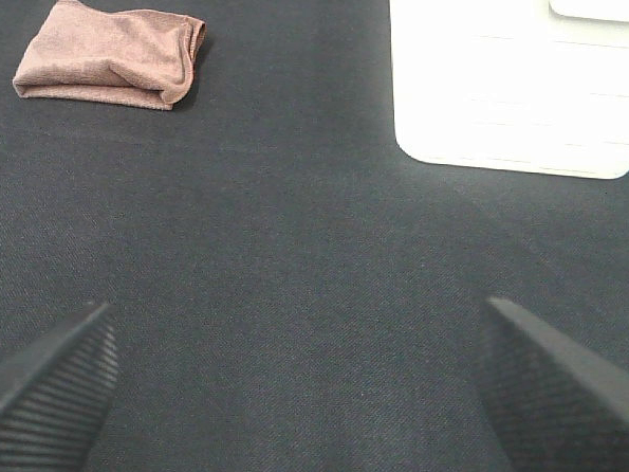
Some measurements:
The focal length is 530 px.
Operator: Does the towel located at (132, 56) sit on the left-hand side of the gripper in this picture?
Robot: Yes.
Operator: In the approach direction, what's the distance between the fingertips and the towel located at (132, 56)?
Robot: Looks like 40.8 cm.
